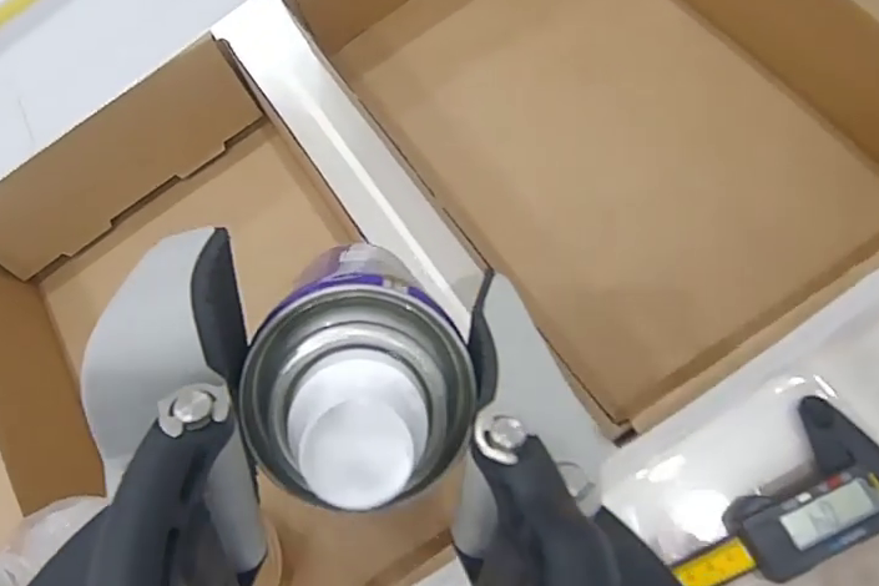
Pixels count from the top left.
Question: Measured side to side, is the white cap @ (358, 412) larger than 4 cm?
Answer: no

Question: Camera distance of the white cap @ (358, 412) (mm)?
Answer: Maybe 99 mm.

